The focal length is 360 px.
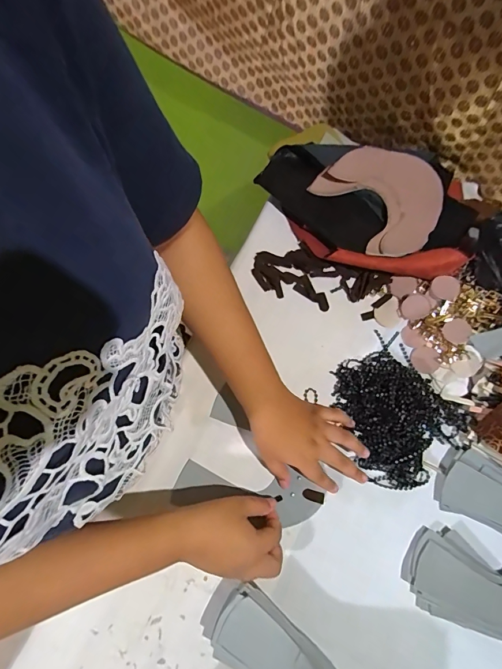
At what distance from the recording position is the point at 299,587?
0.394 meters

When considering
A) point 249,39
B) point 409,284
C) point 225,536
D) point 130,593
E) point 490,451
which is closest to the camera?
point 225,536

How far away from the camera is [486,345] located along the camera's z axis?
0.457 m

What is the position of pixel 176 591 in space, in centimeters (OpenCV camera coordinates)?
(-8.1, 27.9, 39.2)

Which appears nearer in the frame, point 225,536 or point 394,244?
point 225,536

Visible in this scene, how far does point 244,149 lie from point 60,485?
0.799 m

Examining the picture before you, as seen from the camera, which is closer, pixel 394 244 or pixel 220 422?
pixel 220 422

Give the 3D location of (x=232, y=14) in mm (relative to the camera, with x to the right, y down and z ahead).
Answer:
(-28, -501, 564)

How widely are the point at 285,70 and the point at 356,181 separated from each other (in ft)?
0.872

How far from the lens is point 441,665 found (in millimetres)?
378

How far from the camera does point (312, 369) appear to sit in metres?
0.466

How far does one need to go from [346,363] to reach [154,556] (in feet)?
0.993

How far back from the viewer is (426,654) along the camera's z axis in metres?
0.380

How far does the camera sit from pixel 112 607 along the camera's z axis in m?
0.383

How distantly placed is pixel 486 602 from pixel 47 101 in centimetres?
56.0

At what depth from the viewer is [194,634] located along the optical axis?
0.380 m

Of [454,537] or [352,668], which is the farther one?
[454,537]

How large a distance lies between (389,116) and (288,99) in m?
0.202

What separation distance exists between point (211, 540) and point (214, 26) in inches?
30.67

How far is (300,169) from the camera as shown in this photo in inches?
20.54

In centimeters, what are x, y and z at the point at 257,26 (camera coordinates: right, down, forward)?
(0.9, -47.4, 55.6)

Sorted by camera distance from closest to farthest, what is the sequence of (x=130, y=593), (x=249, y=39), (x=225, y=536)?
(x=225, y=536) < (x=130, y=593) < (x=249, y=39)

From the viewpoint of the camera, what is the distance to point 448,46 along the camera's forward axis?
44.0 centimetres
